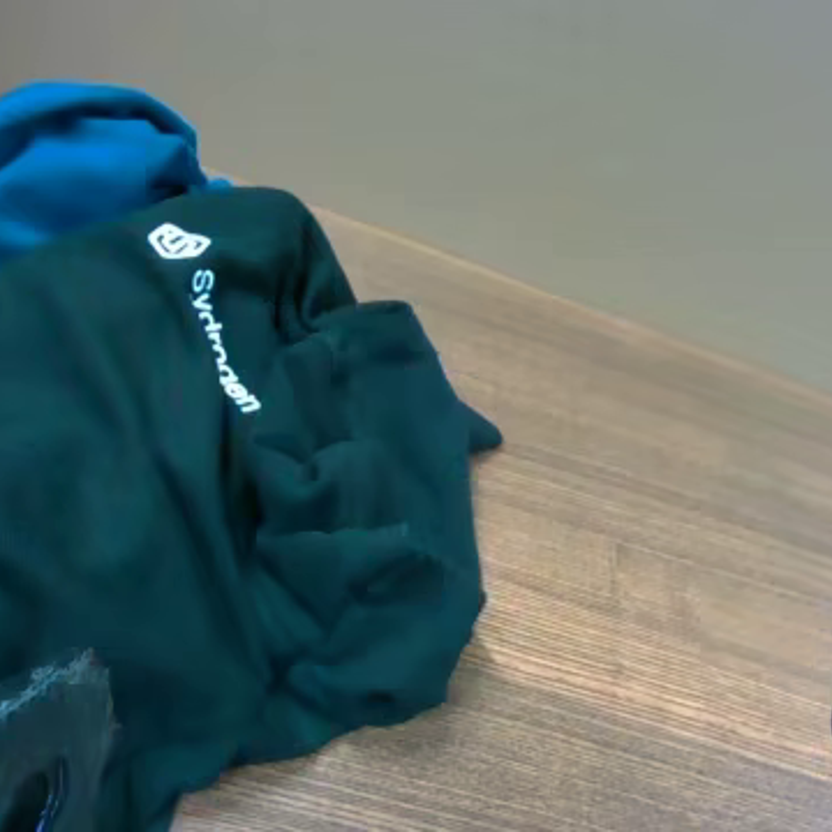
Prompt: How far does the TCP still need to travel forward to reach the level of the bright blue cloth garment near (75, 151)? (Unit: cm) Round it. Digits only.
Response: 26

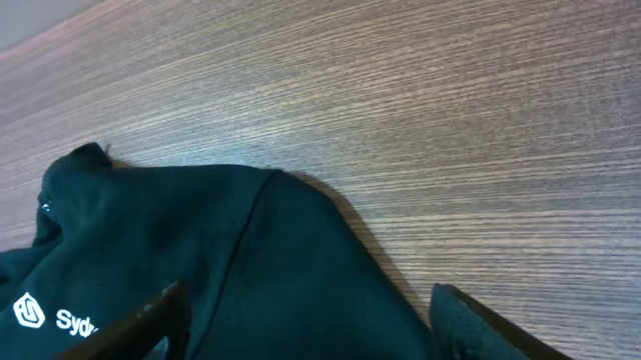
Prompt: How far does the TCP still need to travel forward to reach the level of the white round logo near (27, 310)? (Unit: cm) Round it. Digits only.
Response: 8

